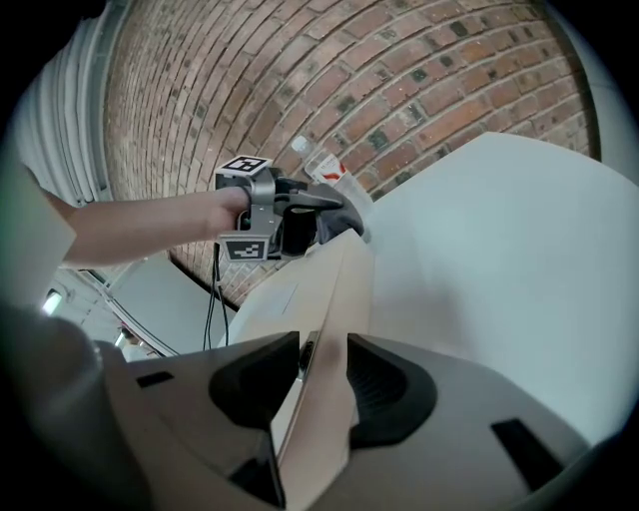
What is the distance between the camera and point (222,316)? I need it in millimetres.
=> 992 millimetres.
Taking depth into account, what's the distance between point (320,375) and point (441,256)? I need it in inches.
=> 6.4 inches.
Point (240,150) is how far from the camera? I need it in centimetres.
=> 35.8 centimetres.
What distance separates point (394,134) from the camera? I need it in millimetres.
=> 264 millimetres.
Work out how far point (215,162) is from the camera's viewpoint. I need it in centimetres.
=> 39.1 centimetres.
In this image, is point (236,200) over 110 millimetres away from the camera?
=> Yes.
